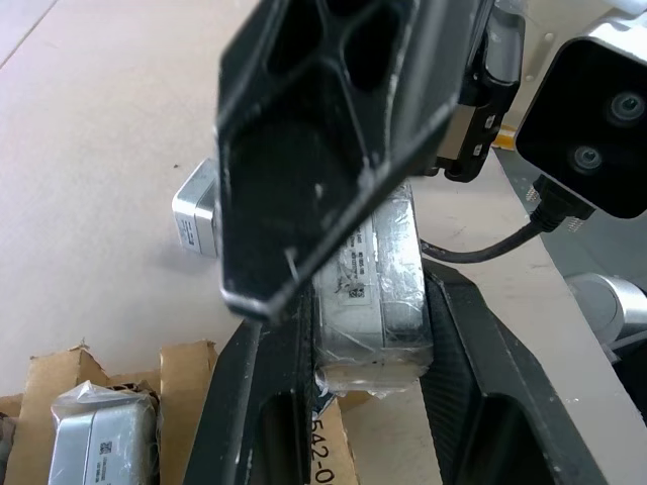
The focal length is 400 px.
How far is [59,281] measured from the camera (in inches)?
7.98

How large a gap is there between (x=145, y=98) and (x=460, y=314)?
0.989 ft

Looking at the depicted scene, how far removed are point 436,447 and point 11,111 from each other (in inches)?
13.18

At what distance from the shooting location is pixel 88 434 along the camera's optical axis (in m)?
0.119

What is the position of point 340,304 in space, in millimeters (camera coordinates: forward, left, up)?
(78, -3, -12)

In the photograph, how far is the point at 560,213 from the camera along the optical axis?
0.444 ft

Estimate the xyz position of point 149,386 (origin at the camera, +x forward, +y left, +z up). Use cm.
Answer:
(14.2, 6.3, -5.2)

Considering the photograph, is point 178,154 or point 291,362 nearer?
point 291,362

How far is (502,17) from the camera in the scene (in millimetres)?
105

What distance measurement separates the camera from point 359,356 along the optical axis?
0.075 m

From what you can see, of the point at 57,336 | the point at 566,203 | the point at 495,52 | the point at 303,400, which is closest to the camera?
the point at 303,400

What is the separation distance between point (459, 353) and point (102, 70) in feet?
1.147

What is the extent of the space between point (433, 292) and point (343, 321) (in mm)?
19

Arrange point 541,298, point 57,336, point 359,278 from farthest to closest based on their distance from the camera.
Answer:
point 541,298
point 57,336
point 359,278

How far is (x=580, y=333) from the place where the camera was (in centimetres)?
21.6

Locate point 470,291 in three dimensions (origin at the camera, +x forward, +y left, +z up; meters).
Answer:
(0.075, -0.027, -0.009)

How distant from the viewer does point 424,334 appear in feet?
0.246

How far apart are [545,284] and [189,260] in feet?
0.678

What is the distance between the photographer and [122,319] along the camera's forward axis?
19.3 cm

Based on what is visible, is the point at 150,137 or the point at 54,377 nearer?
the point at 54,377

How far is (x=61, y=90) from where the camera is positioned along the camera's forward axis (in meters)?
0.289

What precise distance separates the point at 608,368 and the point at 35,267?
304 millimetres

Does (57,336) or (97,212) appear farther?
(97,212)
